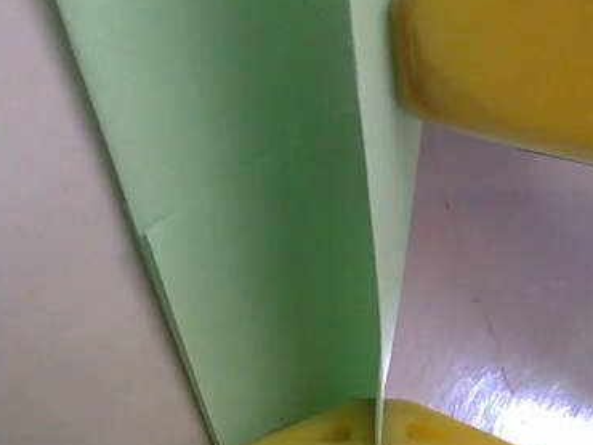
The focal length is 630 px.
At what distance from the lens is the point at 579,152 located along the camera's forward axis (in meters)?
0.06

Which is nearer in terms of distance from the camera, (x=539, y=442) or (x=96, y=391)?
(x=96, y=391)

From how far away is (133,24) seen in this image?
7.0 cm

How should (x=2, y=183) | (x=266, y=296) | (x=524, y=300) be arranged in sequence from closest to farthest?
(x=2, y=183) → (x=266, y=296) → (x=524, y=300)

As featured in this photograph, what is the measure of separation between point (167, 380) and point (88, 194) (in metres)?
0.02

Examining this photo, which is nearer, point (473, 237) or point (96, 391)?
point (96, 391)

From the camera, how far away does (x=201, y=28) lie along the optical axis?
0.07 metres

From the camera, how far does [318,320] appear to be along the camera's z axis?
91 mm

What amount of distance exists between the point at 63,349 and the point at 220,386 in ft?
0.07

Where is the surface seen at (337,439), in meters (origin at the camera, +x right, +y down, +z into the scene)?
(0.005, 0.028, 0.081)

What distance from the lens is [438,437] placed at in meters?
0.08

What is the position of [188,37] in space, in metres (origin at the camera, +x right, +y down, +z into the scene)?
(-0.012, -0.021, 0.074)

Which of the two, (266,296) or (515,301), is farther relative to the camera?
(515,301)

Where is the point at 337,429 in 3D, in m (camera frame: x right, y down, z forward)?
(0.005, 0.027, 0.082)

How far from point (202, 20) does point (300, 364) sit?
48 mm

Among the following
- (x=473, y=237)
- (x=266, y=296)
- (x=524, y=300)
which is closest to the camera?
(x=266, y=296)

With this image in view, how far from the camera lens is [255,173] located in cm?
8.2

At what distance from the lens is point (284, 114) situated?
82 millimetres

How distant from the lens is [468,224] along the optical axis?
134 millimetres

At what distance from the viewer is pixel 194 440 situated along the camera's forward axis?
82 mm

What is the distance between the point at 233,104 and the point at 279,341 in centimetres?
3.3

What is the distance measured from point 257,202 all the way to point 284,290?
13 mm
